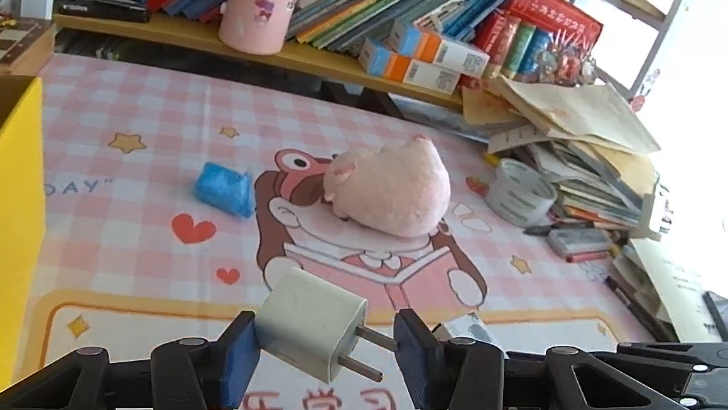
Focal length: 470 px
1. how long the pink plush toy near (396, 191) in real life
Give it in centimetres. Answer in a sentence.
The actual length of the pink plush toy near (396, 191) is close to 10.2 cm.
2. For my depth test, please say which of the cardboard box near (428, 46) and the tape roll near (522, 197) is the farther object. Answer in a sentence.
As for the cardboard box near (428, 46) and the tape roll near (522, 197), the farther away is the cardboard box.
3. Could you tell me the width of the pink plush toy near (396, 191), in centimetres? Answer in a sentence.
A gripper closing on the pink plush toy near (396, 191) needs an opening of about 7.3 cm.
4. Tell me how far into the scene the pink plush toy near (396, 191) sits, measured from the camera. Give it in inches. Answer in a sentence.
The distance between the lens and the pink plush toy near (396, 191) is 14.9 in.
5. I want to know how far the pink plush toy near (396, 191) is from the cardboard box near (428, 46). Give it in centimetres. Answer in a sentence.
The pink plush toy near (396, 191) and the cardboard box near (428, 46) are 33.6 cm apart.
